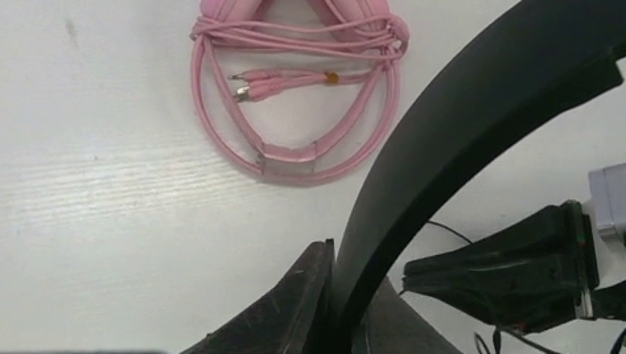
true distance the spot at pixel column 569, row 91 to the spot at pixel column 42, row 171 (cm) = 50.2
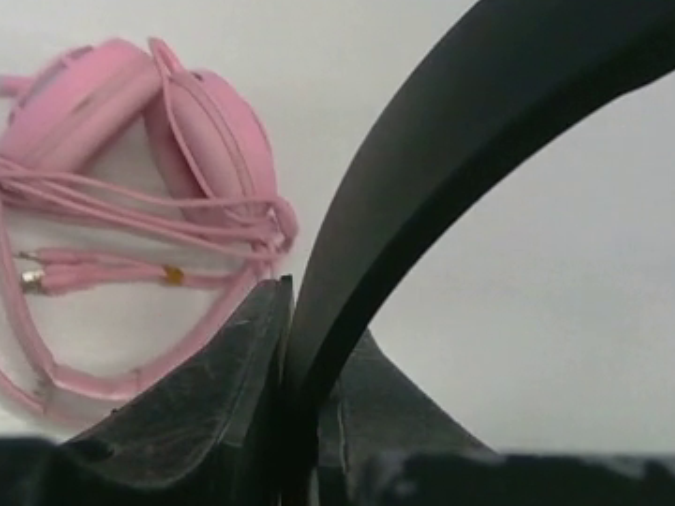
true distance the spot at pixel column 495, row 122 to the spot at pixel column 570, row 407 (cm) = 60.7
